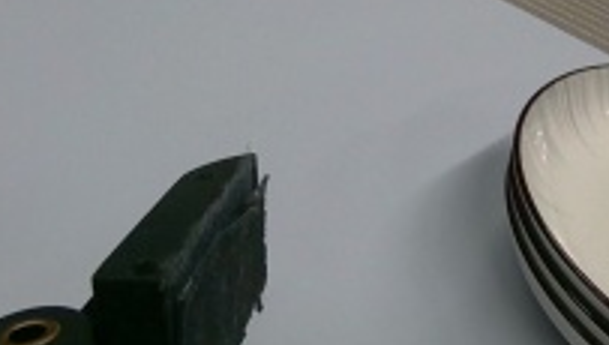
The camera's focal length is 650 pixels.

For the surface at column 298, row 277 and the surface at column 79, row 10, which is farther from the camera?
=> surface at column 79, row 10
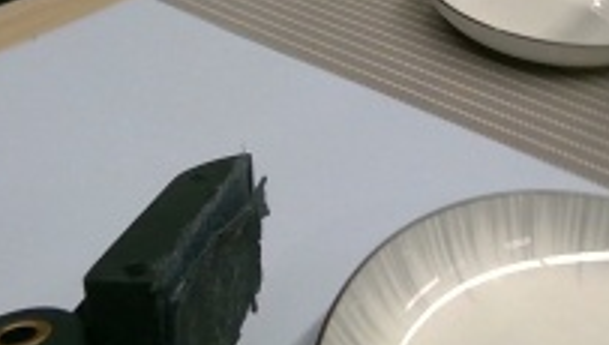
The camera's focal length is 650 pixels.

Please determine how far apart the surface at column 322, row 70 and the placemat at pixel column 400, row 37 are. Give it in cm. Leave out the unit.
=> 6.9
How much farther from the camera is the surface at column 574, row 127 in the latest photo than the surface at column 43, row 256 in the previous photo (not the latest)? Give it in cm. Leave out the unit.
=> 12.0
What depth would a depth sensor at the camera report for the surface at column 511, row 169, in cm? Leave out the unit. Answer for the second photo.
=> 32.6
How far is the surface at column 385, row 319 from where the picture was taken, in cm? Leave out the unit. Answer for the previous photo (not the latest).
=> 22.4
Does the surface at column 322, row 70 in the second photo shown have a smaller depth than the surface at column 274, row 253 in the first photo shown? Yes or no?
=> No.
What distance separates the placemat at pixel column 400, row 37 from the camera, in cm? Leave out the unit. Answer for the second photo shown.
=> 43.3
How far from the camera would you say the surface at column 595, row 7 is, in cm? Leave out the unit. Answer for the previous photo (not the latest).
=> 43.0
